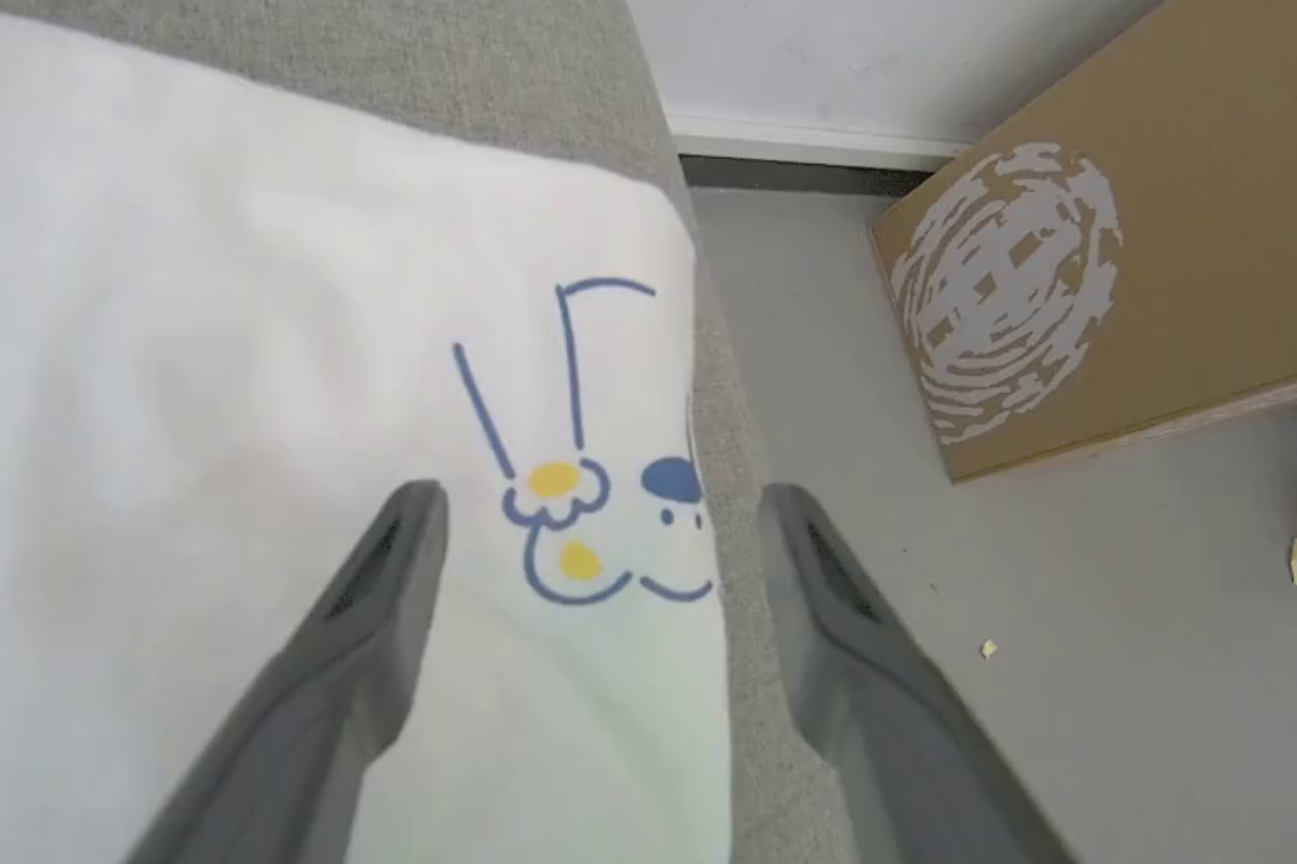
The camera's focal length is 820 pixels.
Operator: Can you estimate how wide the small drawing at pixel x=1003, y=271 actually is, in meters?
Robot: 0.170
Operator: What's the spatial distance between the small drawing at pixel x=1003, y=271 and the white baseboard at pixel x=707, y=137, in meters?
Robot: 0.246
